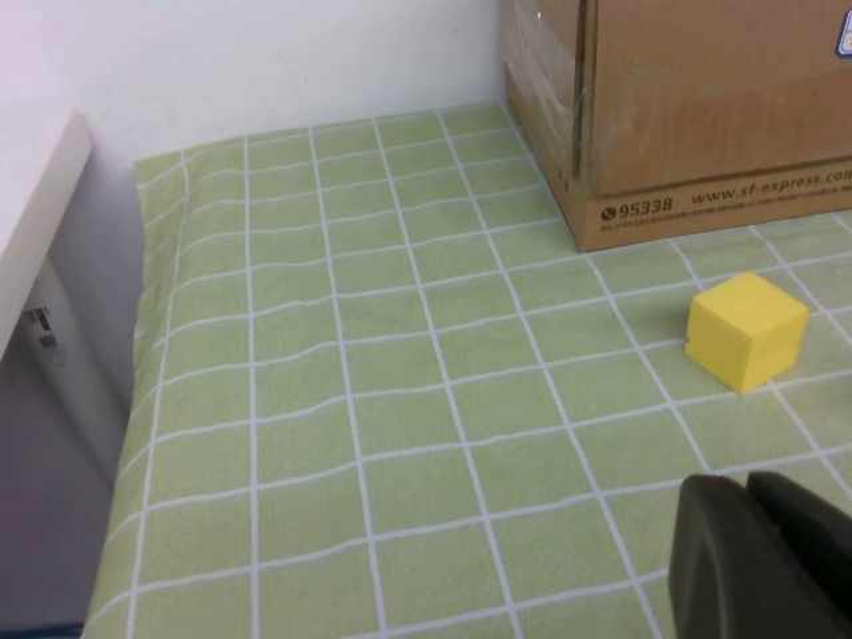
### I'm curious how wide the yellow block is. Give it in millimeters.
57 millimeters wide.

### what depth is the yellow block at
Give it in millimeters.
Estimated at 358 millimeters.

